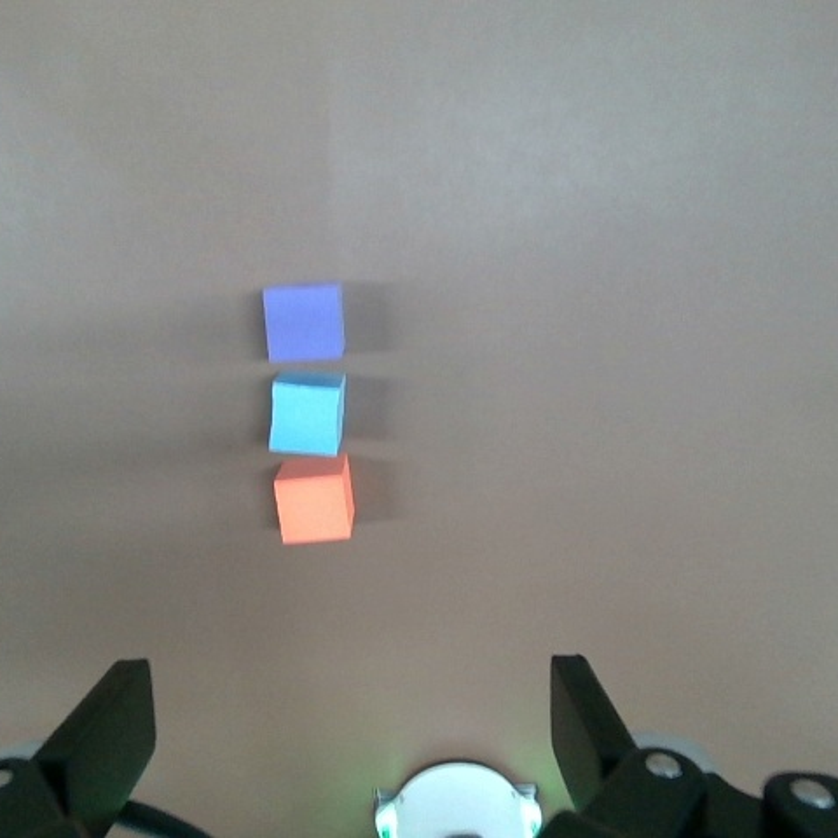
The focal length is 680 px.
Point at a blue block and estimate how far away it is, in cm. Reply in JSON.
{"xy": [306, 330], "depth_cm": 56.2}
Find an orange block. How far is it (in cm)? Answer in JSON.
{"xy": [313, 489], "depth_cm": 60.0}
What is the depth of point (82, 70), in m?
0.560
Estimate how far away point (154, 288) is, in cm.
61.2
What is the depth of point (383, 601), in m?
0.703
